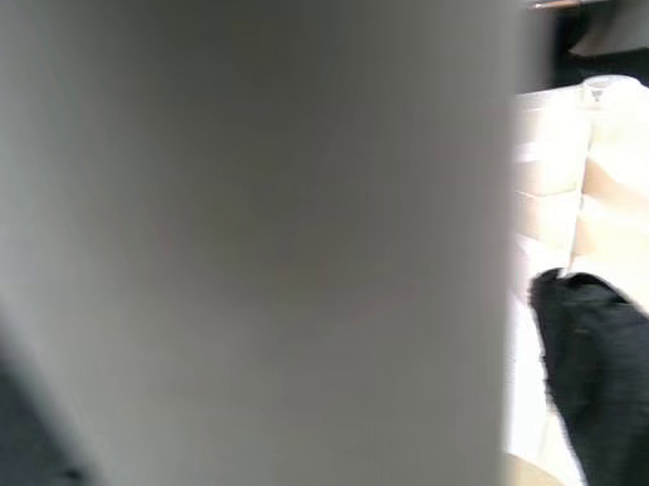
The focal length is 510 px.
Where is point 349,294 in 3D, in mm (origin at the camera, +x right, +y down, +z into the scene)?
(3, 5, 53)

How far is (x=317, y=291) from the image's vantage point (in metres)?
0.053

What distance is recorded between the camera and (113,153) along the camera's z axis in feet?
0.169

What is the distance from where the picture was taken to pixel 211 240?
5.3cm

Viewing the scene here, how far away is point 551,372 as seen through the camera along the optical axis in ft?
0.273

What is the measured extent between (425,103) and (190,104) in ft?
0.072

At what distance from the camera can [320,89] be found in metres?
0.045

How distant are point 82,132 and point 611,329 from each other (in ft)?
0.235

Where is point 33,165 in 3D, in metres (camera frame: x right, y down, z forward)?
(-0.030, -0.008, 0.054)

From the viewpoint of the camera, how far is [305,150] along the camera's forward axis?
4.7 cm

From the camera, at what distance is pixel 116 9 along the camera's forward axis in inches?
1.79

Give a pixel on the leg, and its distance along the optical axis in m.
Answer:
[242,243], 0.052 m

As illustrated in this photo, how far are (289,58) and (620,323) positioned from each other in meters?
0.059

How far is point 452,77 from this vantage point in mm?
46
